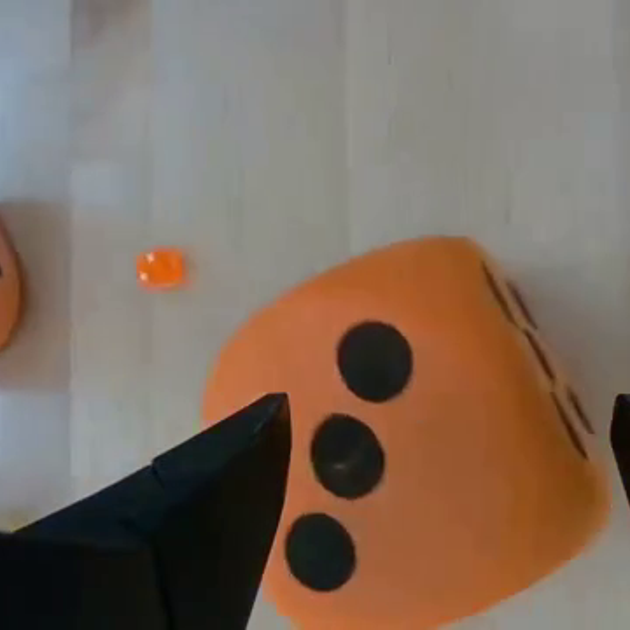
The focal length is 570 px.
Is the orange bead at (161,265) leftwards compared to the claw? Yep
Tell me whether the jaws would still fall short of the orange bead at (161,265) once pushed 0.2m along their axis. Nope
